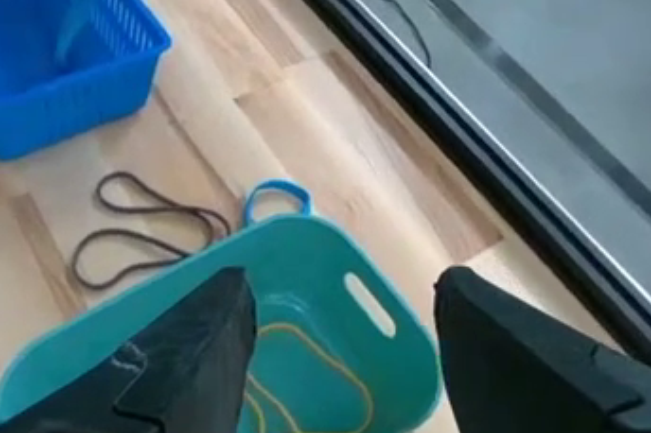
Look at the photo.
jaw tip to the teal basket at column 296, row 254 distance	174 mm
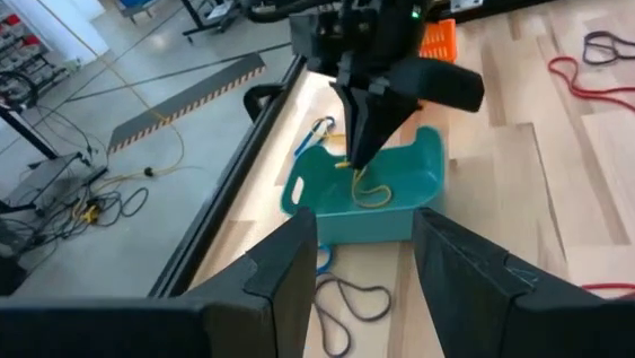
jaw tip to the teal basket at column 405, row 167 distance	287 mm
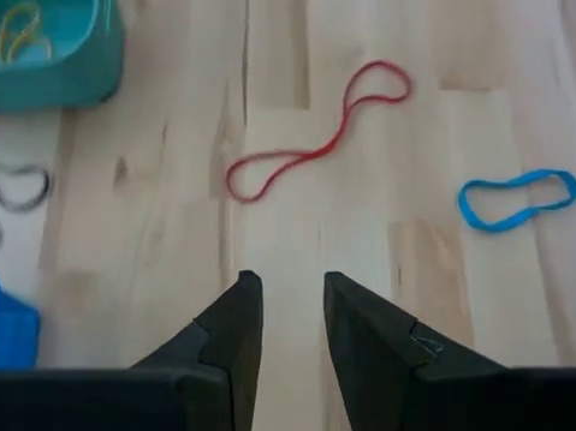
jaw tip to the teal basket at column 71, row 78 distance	206 mm
